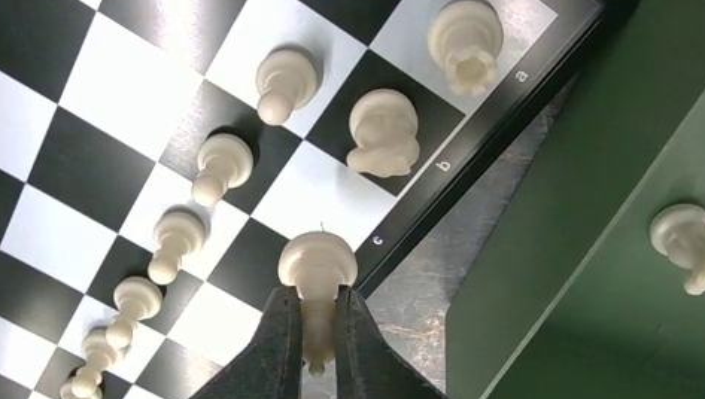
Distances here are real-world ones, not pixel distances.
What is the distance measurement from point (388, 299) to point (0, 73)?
0.141 metres

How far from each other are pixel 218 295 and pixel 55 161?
6.6 cm

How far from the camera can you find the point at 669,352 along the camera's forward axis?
0.743 ft

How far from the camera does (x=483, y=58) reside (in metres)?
0.137

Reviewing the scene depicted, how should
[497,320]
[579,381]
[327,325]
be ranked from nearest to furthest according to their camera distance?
[327,325] → [497,320] → [579,381]

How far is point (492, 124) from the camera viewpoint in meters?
0.172

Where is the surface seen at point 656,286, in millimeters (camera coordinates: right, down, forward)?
(100, 29, 213)

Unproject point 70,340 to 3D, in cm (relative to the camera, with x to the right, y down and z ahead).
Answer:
(-10.3, 5.2, 22.9)

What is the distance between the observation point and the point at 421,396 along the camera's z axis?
0.084 meters

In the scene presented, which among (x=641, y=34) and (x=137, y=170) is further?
(x=137, y=170)

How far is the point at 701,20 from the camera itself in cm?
12.8

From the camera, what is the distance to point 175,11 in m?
0.163

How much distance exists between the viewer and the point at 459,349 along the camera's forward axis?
0.197 m

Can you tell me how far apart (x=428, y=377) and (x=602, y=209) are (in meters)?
0.128

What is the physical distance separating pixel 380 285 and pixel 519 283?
67mm

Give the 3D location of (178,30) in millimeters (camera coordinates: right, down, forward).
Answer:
(-45, -43, 166)

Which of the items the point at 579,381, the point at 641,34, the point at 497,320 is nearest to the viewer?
the point at 641,34

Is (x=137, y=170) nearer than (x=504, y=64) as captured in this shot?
No

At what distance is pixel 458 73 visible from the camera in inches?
5.46

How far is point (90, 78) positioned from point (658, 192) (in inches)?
6.59

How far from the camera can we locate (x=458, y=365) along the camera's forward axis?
0.627ft

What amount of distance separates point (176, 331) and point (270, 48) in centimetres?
11.0

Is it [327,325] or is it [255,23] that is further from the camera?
[255,23]
